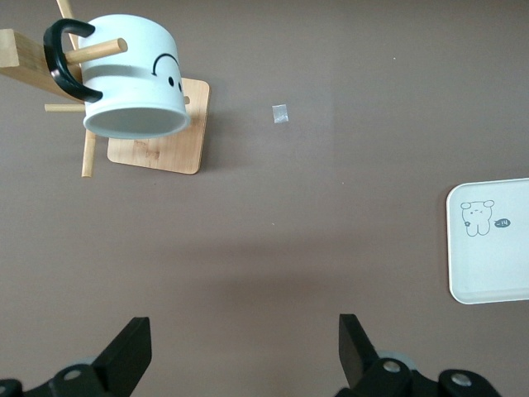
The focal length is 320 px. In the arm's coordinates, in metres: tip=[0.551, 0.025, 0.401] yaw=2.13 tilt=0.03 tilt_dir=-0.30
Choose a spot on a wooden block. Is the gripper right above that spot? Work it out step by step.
Wooden block: at (177, 152)
Where the gripper would land: (266, 213)
Offset right in the image ≈ -0.153 m
Offset up in the image ≈ 0.109 m
Image right, in the arm's axes = (cos(yaw), sin(yaw)) = (cos(2.13), sin(2.13)) = (-0.531, 0.848)
Image up, in the arm's axes = (-sin(yaw), cos(yaw)) = (-0.848, -0.531)
Move = offset right × image right + offset up × image up = -0.153 × (-0.531, 0.848) + 0.109 × (-0.848, -0.531) = (-0.011, -0.188) m
Goal = tip + move = (0.551, 0.025) + (-0.011, -0.188) = (0.540, -0.163) m
Length of the move = √((-0.011)² + (-0.188)²) = 0.188 m
Lined up (within 0.02 m)? 0.188 ≥ 0.02, so no
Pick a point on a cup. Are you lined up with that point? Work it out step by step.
Cup: at (131, 94)
Where the gripper would land: (266, 213)
Offset right in the image ≈ -0.105 m
Offset up in the image ≈ 0.142 m
Image right, in the arm's axes = (cos(yaw), sin(yaw)) = (cos(2.13), sin(2.13)) = (-0.531, 0.848)
Image up, in the arm's axes = (-sin(yaw), cos(yaw)) = (-0.848, -0.531)
Move = offset right × image right + offset up × image up = -0.105 × (-0.531, 0.848) + 0.142 × (-0.848, -0.531) = (-0.065, -0.164) m
Goal = tip + move = (0.551, 0.025) + (-0.065, -0.164) = (0.486, -0.139) m
Length of the move = √((-0.065)² + (-0.164)²) = 0.176 m
Lined up (within 0.02 m)? 0.176 ≥ 0.02, so no
